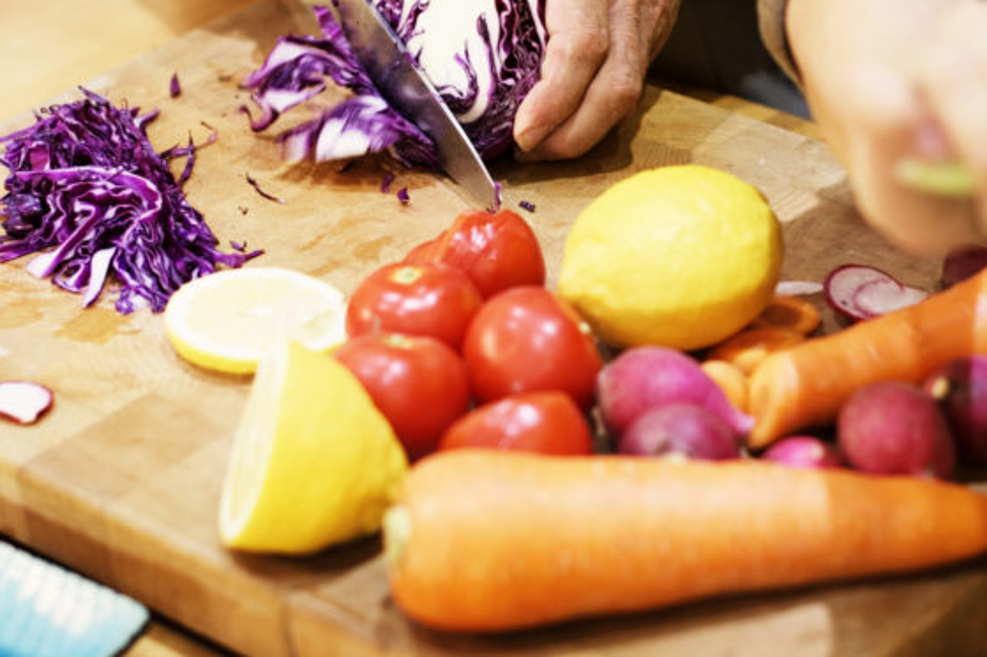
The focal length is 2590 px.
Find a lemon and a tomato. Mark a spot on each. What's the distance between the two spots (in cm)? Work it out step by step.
Lemon: pixel (671, 258), depth ~ 90.8 cm
Tomato: pixel (525, 426), depth ~ 84.0 cm
Difference across the image ~ 6.9 cm
Depth difference = 90.8 - 84.0 = 6.8 cm
Distance = sqrt(difference across the image**2 + depth difference**2) = sqrt(6.9**2 + 6.8**2) = 9.7 cm
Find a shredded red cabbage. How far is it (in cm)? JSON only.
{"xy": [92, 205], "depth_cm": 102.7}
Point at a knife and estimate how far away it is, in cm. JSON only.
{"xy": [371, 41], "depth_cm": 112.8}
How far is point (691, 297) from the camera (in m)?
0.908
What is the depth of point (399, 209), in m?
1.056
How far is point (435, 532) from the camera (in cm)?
79.2
